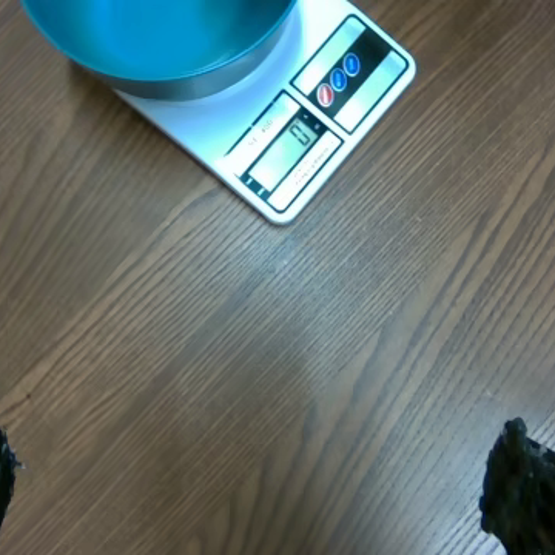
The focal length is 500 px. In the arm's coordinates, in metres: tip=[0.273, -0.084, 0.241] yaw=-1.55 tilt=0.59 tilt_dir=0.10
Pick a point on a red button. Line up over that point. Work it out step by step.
Red button: at (324, 93)
Where the gripper would land: (274, 376)
Offset right in the picture ≈ 0.035 m
Offset up in the picture ≈ 0.192 m
Picture right, in the arm's axes = (cos(yaw), sin(yaw)) = (cos(-1.55), sin(-1.55)) = (0.021, -1.000)
Picture up, in the arm's axes = (-sin(yaw), cos(yaw)) = (1.000, 0.021)
Move = offset right × picture right + offset up × picture up = 0.035 × (0.021, -1.000) + 0.192 × (1.000, 0.021) = (0.193, -0.031) m
New position = tip + move = (0.273, -0.084) + (0.193, -0.031) = (0.466, -0.115) m
Distance to move = √(0.193² + (-0.031)²) = 0.195 m
Lined up to begin with (within 0.02 m)? 0.195 ≥ 0.02, so no
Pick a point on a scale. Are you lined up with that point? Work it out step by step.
Scale: at (273, 131)
Where the gripper would land: (274, 376)
Offset right in the picture ≈ 0.000 m
Offset up in the picture ≈ 0.165 m
Picture right, in the arm's axes = (cos(yaw), sin(yaw)) = (cos(-1.55), sin(-1.55)) = (0.021, -1.000)
Picture up, in the arm's axes = (-sin(yaw), cos(yaw)) = (1.000, 0.021)
Move = offset right × picture right + offset up × picture up = 0.000 × (0.021, -1.000) + 0.165 × (1.000, 0.021) = (0.165, 0.003) m
New position = tip + move = (0.273, -0.084) + (0.165, 0.003) = (0.438, -0.081) m
Distance to move = √(0.165² + 0.003²) = 0.165 m
Lined up (within 0.02 m)? 0.165 ≥ 0.02, so no
